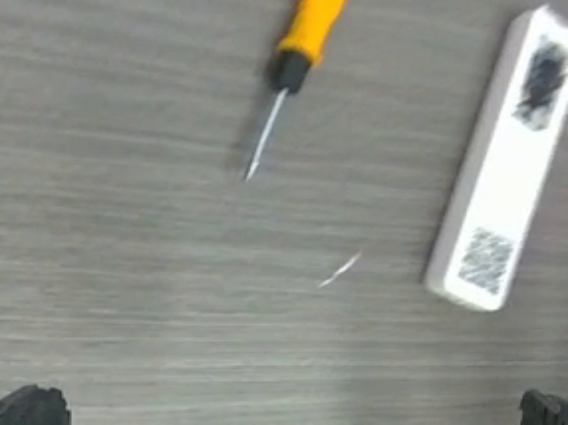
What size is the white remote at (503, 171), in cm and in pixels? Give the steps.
Physical size ≈ 14.8 cm
Edge pixels: (460, 303), (555, 14)
Size in the image = √((555 − 460)² + (303 − 14)²) = 304 px
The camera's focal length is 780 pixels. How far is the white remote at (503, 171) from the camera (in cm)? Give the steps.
Depth = focal length × physical size / size in the image = 780 × 14.8 / 304 = 38.0 cm
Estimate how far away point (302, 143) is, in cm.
34.7
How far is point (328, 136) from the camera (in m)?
0.351
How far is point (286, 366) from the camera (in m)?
0.350
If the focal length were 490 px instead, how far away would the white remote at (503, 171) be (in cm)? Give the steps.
Depth = focal length × physical size / size in the image = 490 × 14.8 / 304 = 23.9 cm
